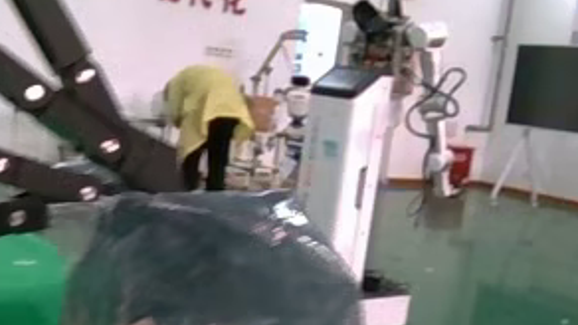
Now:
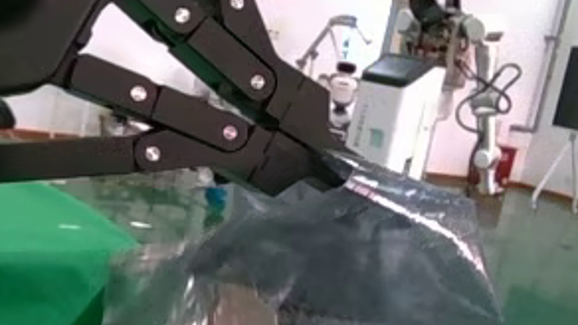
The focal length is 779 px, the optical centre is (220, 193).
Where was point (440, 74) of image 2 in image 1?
[387, 83]
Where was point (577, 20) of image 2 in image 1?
[521, 19]
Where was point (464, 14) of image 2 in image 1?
[406, 23]
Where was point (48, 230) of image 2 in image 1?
[4, 268]
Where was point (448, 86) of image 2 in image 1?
[396, 94]
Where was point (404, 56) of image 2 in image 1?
[352, 67]
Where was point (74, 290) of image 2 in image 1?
[32, 324]
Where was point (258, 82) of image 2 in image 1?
[110, 146]
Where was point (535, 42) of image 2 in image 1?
[483, 43]
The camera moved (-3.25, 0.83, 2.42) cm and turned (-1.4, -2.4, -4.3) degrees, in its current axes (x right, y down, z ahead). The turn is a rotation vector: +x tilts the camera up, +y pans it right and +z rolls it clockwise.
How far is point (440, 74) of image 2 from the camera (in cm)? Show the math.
Match in image 1: (387, 83)
Lens distortion: small
With the camera's turn undone = (387, 83) rotated by (1.4, 2.4, 4.3) degrees = (431, 77)
Disparity in x = 431 - 440 = -9 px, too small to triangulate
Depth by eye: about 314.4 cm
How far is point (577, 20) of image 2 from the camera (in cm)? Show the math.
Match in image 1: (521, 19)
Lens distortion: small
With the camera's turn undone = (521, 19) rotated by (1.4, 2.4, 4.3) degrees = (574, 21)
Disparity in x = 574 - 577 = -3 px, too small to triangulate
Depth by eye: about 832.3 cm
